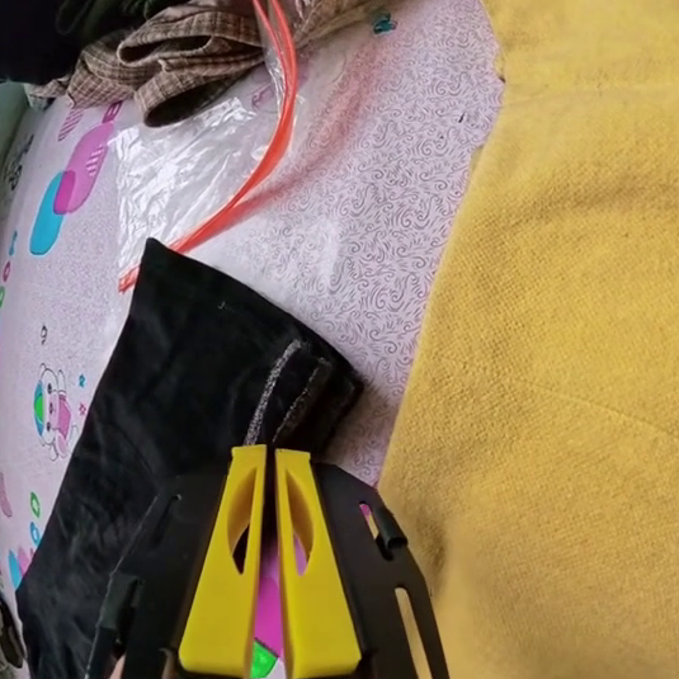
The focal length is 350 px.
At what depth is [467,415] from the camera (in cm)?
18.3

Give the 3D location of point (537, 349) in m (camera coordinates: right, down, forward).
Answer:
(0.100, 0.000, 0.170)

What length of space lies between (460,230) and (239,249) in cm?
17.4

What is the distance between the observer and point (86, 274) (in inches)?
15.30

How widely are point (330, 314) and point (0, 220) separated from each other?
3.160 feet

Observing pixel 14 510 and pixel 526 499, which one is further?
pixel 14 510

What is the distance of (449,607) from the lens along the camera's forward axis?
16.5 centimetres

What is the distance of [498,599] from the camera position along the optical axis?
14.8cm

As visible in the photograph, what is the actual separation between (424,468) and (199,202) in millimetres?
296

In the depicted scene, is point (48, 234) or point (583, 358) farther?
point (48, 234)

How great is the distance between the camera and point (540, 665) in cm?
12.3

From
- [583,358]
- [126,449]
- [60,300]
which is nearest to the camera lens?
[583,358]

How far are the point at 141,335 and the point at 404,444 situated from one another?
25.6 cm

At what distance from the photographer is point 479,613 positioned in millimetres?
152

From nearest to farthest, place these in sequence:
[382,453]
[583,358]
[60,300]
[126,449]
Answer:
[583,358] < [382,453] < [126,449] < [60,300]

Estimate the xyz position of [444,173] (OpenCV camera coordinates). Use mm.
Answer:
(73, -115, 235)

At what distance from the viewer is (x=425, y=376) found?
19.5 centimetres

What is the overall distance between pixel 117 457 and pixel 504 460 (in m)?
0.35

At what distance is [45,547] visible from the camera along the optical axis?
1.215 feet

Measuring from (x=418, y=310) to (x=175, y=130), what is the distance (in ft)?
1.10

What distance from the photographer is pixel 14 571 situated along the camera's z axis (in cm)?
47.5

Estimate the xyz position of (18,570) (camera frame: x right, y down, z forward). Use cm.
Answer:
(-73.2, 48.1, 46.3)

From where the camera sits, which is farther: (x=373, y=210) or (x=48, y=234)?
(x=48, y=234)
